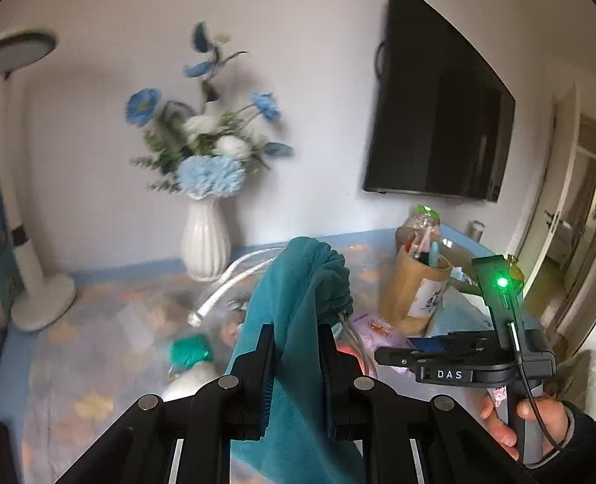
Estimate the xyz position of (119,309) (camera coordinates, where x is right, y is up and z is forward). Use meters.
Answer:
(-0.280, -0.100, 0.336)

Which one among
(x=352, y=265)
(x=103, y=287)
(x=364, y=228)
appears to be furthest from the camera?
(x=364, y=228)

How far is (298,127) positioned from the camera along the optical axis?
525mm

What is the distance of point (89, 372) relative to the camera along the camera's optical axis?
0.223m

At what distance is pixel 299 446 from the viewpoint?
0.079 meters

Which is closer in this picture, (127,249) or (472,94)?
(127,249)

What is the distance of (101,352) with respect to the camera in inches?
10.13

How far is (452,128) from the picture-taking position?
2.072ft

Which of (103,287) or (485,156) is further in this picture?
(485,156)

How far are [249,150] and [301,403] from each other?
371 millimetres

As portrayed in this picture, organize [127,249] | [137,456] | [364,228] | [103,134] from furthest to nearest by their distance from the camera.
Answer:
1. [364,228]
2. [127,249]
3. [103,134]
4. [137,456]

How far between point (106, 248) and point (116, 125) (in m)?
0.235

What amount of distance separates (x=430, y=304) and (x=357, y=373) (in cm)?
33.2

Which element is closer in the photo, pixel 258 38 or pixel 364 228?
pixel 258 38

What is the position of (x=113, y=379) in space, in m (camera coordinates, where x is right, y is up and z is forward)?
(-0.223, -0.159, 0.228)

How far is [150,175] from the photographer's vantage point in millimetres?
418

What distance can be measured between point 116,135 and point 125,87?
88 millimetres

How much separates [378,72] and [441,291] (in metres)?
0.523

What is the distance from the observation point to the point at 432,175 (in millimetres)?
667

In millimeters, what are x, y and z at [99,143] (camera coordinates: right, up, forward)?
(-341, 180, 342)

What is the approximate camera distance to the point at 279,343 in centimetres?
9.9

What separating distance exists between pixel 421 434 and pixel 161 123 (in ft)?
1.555

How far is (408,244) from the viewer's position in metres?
0.379
